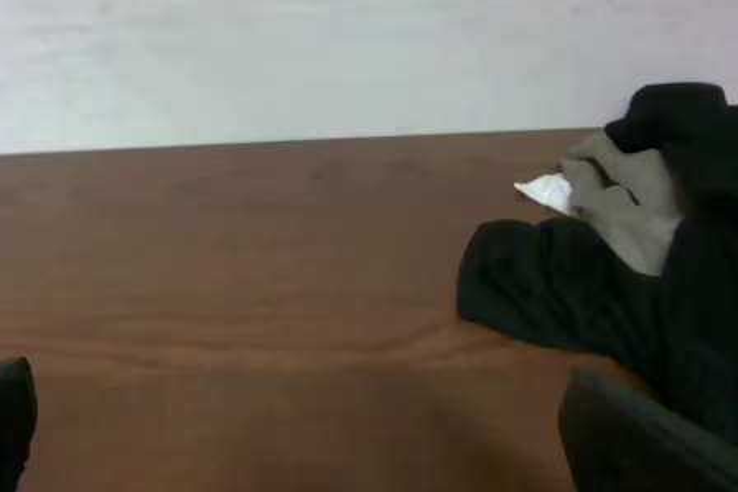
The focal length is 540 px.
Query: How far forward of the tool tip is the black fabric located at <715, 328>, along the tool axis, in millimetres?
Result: 149
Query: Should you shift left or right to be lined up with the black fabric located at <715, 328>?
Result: right
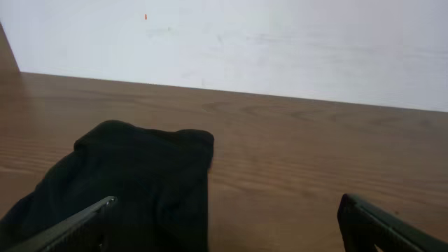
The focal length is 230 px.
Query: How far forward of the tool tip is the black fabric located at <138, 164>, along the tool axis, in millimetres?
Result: 173
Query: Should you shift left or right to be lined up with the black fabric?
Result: left
